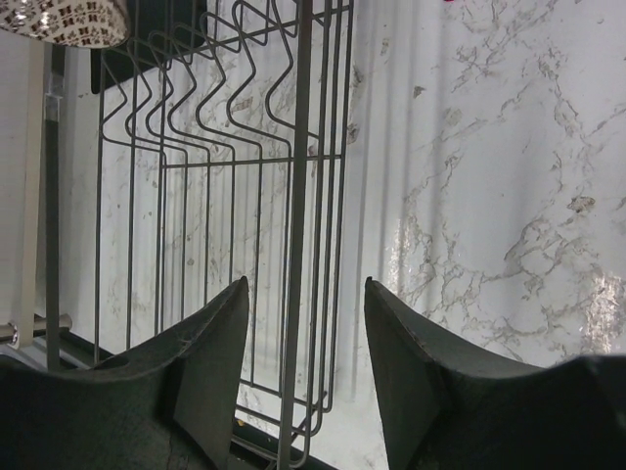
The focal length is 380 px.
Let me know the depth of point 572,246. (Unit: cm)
About 22.4 cm from the camera.

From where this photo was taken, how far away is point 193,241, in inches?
Its depth is about 15.7 in.

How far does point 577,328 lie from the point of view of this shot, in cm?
The depth is 22.2 cm.

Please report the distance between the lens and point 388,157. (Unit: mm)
It's roughly 284 mm from the lens.

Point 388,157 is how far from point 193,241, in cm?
22.3 cm or so.

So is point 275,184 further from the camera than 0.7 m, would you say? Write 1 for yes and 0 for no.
0

